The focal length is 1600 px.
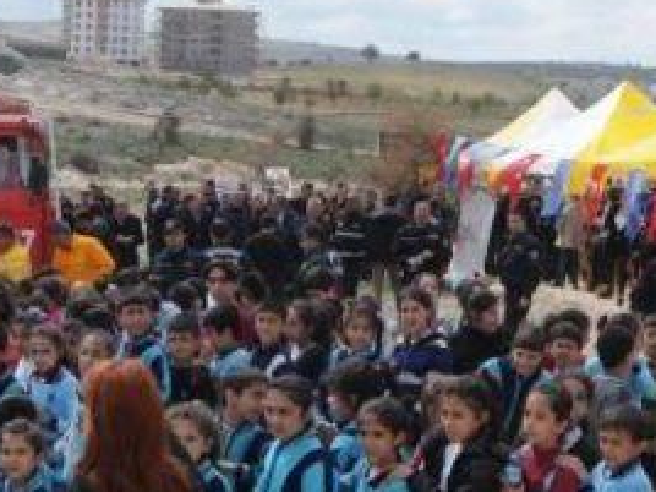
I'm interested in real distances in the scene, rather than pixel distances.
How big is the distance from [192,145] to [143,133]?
348cm

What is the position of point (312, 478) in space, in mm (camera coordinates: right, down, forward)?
(-55, 805, 5516)

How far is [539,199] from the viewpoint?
2427cm

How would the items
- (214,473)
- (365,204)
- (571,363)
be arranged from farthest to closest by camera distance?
(365,204) > (571,363) > (214,473)

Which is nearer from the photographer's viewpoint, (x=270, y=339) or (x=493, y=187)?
(x=270, y=339)

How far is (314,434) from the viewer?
5652 millimetres

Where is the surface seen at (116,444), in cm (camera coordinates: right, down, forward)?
(-51, 48, 385)

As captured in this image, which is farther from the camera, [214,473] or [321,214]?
[321,214]

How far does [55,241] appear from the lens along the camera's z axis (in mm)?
14168

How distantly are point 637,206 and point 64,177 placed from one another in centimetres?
2232

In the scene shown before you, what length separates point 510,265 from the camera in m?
16.3

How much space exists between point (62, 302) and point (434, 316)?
256cm

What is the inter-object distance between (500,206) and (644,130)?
2494 millimetres

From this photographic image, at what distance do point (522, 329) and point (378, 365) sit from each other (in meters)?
0.72

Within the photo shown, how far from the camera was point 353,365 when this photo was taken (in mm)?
6375

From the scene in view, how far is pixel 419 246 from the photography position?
18.0m

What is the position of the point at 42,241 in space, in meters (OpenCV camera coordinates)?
(-2.49, -0.04, 13.99)

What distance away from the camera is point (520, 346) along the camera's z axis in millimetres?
7481

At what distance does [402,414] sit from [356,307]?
267 cm

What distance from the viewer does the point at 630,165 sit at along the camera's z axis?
21524mm

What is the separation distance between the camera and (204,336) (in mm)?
8030

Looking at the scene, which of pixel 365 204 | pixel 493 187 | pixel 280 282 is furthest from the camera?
pixel 493 187
